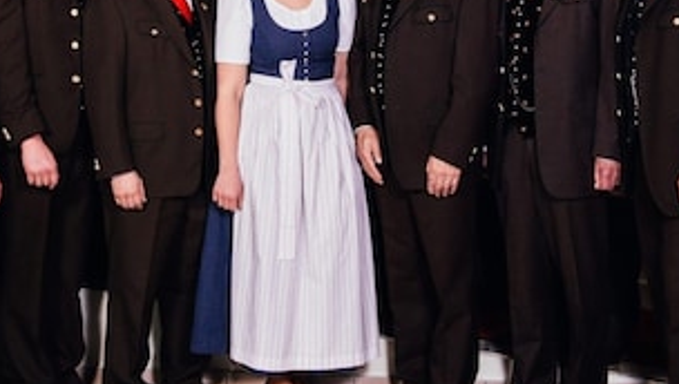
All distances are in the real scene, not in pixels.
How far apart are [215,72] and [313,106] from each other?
31 cm

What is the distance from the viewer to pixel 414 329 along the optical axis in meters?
4.28

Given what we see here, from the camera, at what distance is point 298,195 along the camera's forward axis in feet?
13.4

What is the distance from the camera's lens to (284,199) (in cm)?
408

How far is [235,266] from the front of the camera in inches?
165

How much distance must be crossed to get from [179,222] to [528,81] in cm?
111

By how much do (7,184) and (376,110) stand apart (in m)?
1.10

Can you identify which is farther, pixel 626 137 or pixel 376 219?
pixel 376 219

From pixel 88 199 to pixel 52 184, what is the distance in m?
0.25

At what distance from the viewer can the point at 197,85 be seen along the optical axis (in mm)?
4080

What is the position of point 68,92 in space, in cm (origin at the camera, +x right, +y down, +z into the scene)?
(-79, -29, 411)

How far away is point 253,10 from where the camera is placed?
4060 mm

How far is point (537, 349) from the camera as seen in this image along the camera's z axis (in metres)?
4.09

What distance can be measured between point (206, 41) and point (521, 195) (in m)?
1.02

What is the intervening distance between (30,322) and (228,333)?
594 mm

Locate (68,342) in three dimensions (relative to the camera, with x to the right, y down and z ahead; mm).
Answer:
(-845, 469, 4454)

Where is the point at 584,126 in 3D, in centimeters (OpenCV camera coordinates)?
(67, -18, 383)

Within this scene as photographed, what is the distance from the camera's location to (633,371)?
14.5 ft

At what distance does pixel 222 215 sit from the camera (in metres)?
4.22
